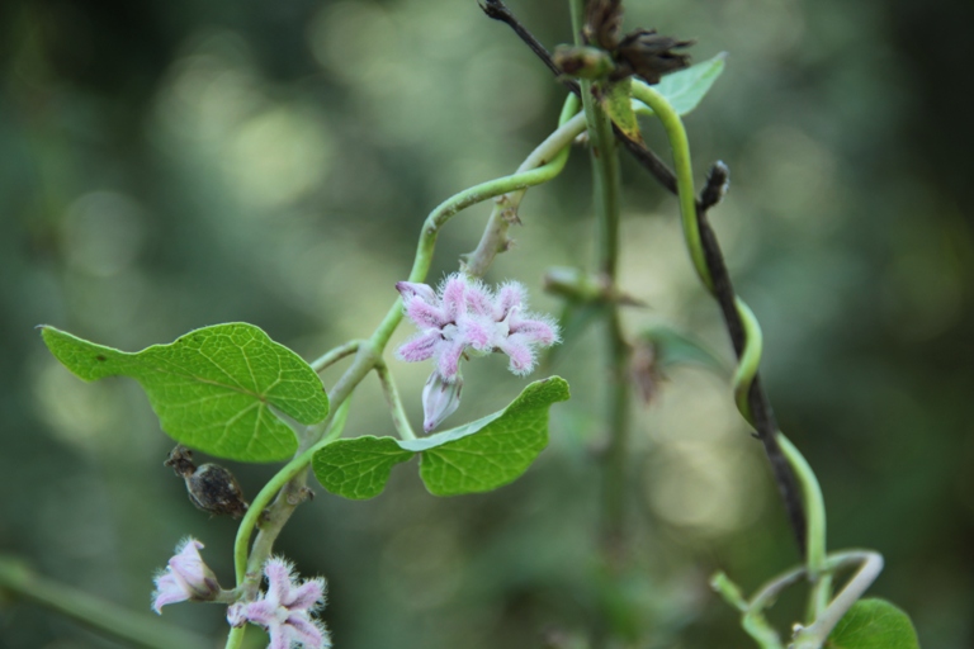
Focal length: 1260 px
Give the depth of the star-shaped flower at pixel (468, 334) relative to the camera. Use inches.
6.2 inches
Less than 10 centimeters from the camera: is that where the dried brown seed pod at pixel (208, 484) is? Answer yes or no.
no
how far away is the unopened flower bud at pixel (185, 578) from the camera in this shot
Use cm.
15.5 centimeters
